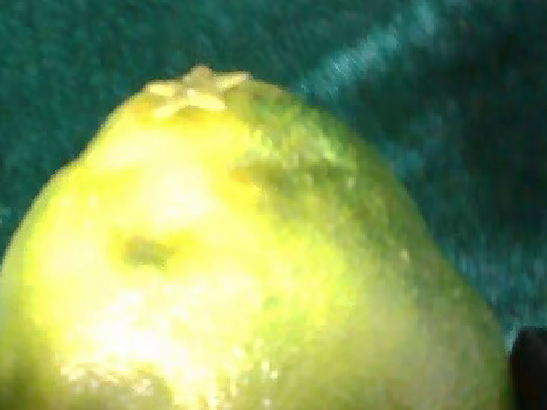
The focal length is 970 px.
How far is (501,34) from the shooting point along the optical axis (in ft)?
0.908

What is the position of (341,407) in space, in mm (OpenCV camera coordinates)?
(6, 19, 91)

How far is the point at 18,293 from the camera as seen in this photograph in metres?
0.100

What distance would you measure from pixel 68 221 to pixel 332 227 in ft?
0.088

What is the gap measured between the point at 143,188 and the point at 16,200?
199mm

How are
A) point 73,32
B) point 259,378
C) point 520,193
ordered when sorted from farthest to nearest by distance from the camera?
point 520,193 → point 73,32 → point 259,378

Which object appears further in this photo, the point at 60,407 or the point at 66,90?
the point at 66,90

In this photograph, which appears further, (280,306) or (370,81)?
(370,81)

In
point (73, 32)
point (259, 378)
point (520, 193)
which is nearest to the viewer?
point (259, 378)

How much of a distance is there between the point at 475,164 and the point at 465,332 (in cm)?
19.7

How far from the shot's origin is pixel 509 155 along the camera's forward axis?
29.1 centimetres

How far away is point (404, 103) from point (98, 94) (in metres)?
0.088

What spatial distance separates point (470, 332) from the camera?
0.102 meters

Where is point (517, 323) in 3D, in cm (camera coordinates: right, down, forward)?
(7.6, 3.7, 31.4)

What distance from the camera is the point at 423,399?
0.094 metres

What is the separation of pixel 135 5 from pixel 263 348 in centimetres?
19.2

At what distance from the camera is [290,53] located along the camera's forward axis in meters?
0.274

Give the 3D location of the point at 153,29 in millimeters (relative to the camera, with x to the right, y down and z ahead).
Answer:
(-33, -49, 268)

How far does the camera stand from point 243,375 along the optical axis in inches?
3.53

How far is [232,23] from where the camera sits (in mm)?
269

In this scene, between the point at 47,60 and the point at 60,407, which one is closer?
the point at 60,407

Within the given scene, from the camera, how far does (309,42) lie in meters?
0.273

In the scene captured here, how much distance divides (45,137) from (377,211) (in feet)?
0.637
